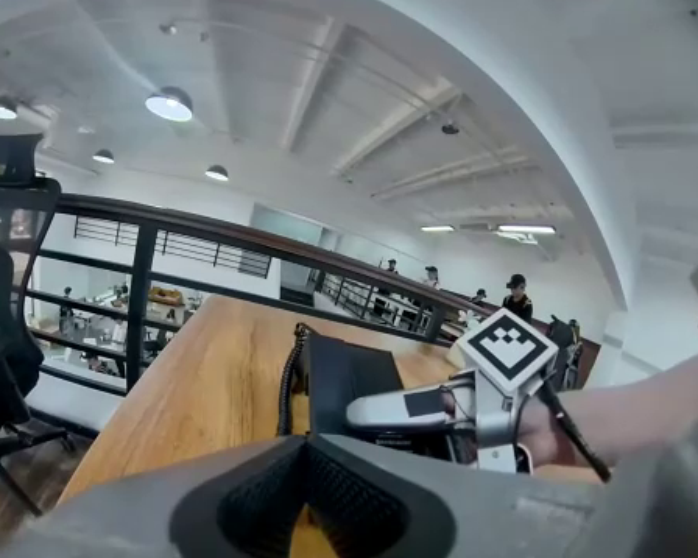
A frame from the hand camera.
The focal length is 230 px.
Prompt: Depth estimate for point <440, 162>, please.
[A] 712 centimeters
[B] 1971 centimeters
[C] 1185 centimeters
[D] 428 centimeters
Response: [D]

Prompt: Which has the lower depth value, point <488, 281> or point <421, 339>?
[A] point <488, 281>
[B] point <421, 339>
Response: [B]

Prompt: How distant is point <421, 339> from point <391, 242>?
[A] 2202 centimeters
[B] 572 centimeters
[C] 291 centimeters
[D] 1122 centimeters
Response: [B]

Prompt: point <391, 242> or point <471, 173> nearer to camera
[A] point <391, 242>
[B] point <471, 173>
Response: [B]

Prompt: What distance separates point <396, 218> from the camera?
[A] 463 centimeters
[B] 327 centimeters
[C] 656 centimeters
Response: [C]

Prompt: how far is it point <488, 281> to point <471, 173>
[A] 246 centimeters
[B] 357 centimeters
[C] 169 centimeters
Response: [A]

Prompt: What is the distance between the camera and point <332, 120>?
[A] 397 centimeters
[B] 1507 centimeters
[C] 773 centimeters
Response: [A]

